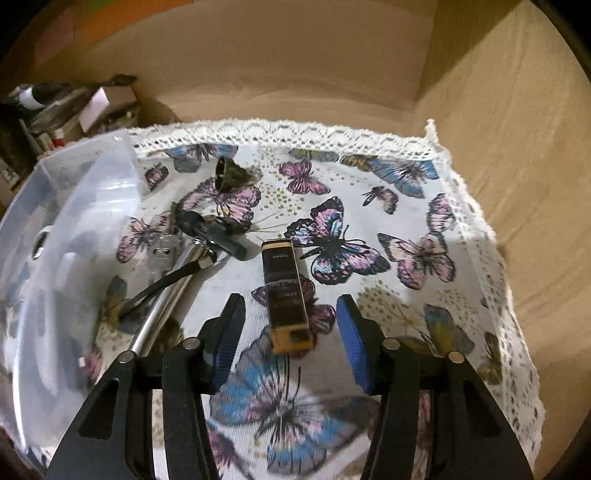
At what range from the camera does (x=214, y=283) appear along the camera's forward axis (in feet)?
0.49

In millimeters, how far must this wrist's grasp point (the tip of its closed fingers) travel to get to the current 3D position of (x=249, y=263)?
50

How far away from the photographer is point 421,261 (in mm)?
166

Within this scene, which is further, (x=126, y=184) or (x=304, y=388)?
(x=126, y=184)

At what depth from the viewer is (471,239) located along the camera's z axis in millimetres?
162

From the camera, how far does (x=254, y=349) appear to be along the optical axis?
12.6 centimetres

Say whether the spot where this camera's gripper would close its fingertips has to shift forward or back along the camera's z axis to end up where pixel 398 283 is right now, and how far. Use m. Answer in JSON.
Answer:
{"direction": "forward", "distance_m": 0.027}

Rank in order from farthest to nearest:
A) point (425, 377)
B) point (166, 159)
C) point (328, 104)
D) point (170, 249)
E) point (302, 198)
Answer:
point (328, 104) → point (166, 159) → point (302, 198) → point (170, 249) → point (425, 377)

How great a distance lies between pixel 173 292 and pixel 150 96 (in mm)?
323

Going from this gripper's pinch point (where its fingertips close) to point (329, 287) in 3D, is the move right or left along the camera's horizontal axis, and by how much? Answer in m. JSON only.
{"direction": "right", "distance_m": 0.026}

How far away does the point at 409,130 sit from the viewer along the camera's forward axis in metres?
0.28

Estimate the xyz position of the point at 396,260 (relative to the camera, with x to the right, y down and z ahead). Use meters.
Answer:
(0.085, 0.012, 0.167)

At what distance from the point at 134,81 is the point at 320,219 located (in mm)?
356

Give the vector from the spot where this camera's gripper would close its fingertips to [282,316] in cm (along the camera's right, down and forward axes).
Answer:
(-0.5, 0.6, 0.1)

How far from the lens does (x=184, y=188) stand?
0.668ft

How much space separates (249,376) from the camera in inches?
4.59

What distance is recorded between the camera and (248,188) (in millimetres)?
205

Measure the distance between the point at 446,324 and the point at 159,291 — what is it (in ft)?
0.66

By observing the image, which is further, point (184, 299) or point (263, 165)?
point (263, 165)

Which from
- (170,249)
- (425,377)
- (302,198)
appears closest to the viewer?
(425,377)

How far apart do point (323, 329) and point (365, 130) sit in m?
0.23

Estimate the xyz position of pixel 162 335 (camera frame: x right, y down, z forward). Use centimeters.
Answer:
(-8.4, 6.0, 12.6)

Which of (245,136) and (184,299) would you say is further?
(245,136)

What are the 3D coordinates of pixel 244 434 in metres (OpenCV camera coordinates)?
(-0.025, 0.108, 0.095)

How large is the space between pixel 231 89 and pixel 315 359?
334 millimetres

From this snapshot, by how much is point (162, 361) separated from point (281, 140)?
0.24 meters

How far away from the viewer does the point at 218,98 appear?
27.1 centimetres
